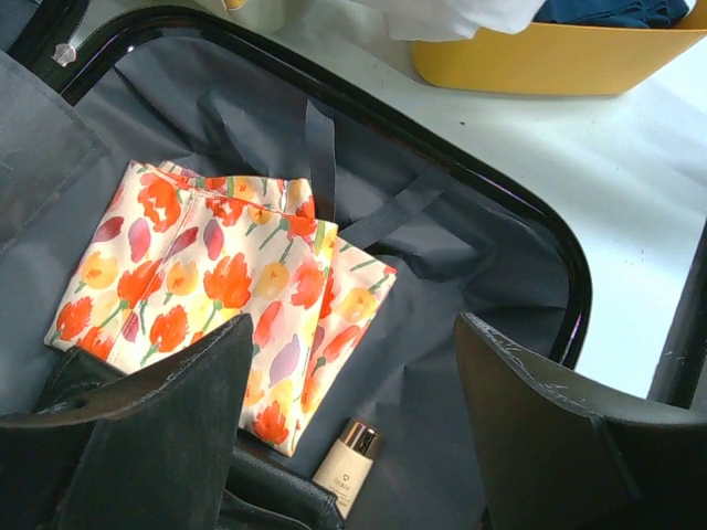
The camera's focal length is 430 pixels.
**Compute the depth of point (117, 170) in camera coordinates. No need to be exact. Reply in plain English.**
Point (117, 170) sits 36 centimeters from the camera.

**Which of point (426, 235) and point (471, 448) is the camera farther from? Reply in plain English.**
When point (426, 235) and point (471, 448) are compared by camera distance, the farther is point (426, 235).

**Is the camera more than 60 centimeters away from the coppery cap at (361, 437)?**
No.

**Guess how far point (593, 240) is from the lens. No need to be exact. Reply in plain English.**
From the viewpoint of this photo, point (593, 240) is 46 centimeters away.

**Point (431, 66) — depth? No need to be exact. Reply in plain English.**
Seen from the camera, point (431, 66) lies at a depth of 45 centimeters.

